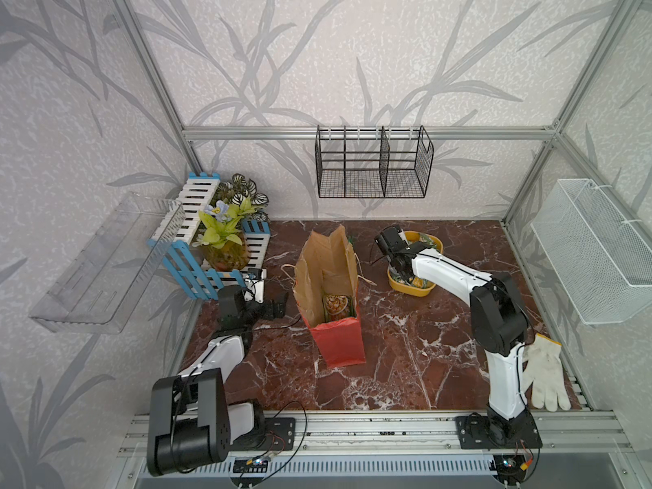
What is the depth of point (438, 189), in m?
1.18
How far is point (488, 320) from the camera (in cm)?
52.6
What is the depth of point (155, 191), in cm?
87.6
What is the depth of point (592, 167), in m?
0.83
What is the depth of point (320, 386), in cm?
83.0
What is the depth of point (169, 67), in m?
0.83
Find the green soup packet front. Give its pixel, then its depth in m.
(337, 307), 0.959 m
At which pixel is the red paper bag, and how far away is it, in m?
(328, 280), 1.021 m
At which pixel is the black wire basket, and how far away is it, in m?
(350, 162), 1.081 m
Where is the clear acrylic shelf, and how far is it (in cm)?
(102, 287), 68.5 cm
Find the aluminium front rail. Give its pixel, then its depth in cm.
(302, 433), 75.6 cm
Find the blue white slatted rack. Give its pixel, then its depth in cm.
(173, 244), 79.3 cm
